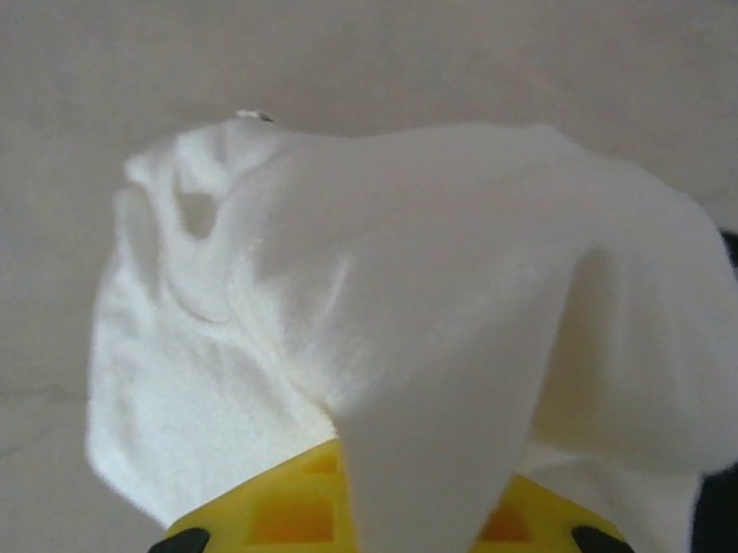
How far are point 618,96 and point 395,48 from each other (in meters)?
0.14

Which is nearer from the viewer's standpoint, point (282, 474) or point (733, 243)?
point (282, 474)

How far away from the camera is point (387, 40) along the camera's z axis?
29.0cm

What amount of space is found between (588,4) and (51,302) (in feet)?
1.12

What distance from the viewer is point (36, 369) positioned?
0.26 meters

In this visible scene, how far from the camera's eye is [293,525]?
0.07m

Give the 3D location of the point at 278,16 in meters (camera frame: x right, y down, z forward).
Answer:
(-0.049, -0.140, 0.281)

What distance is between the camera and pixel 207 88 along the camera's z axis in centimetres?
27.5

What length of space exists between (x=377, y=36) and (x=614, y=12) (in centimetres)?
14.7

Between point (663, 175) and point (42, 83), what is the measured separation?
0.35 meters

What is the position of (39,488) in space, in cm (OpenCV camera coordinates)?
(-15.9, 10.3, 25.5)

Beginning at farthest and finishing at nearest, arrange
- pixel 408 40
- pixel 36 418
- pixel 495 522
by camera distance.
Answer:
pixel 408 40 → pixel 36 418 → pixel 495 522

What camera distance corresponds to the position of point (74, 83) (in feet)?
0.87

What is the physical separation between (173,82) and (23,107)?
73 mm

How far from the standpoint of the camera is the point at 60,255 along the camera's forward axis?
261 mm

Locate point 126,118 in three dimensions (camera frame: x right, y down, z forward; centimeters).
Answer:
(-12.4, -8.1, 26.8)

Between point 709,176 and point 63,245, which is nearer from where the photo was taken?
point 63,245

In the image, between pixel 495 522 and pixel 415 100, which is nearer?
pixel 495 522

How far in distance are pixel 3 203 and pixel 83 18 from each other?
0.336 ft

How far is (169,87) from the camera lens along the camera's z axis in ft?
0.89

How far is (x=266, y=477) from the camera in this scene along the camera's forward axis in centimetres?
7.6

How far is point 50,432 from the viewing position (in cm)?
25.7

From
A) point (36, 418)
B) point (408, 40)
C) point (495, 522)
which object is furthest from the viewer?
point (408, 40)
